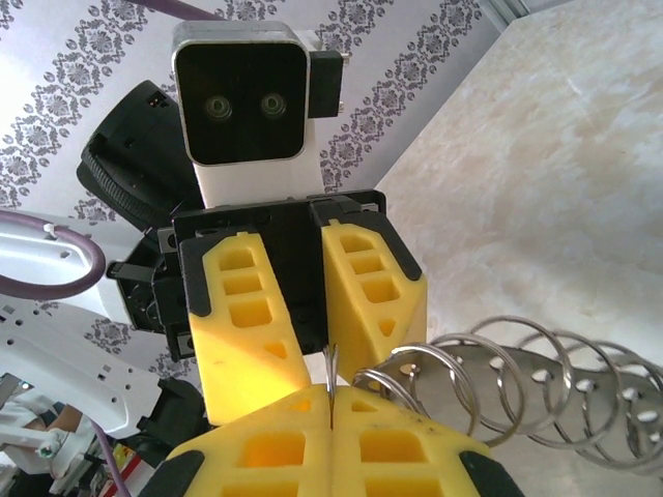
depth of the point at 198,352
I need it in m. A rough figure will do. 0.11
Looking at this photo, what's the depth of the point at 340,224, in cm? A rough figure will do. 15
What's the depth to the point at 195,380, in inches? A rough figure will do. 32
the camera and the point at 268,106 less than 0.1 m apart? No.
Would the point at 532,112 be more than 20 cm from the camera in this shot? Yes.
